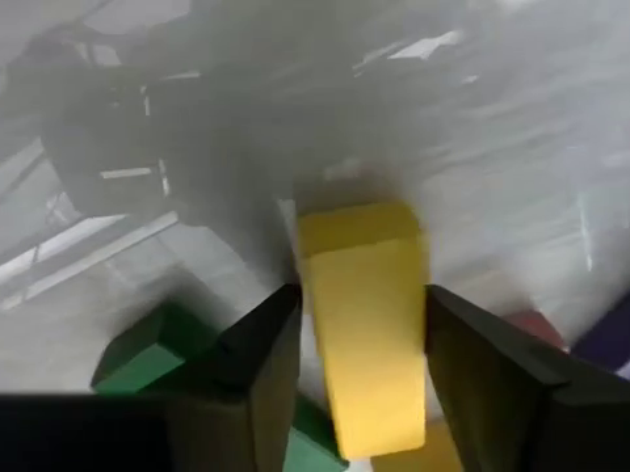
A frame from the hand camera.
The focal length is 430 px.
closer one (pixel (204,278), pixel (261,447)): Pixel (261,447).
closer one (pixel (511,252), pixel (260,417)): Pixel (260,417).
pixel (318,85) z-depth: 0.08 metres.
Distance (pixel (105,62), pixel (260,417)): 0.06 metres.
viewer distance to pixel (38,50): 0.07 metres.
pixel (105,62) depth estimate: 0.07 metres.
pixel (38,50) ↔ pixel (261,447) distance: 0.07 metres.
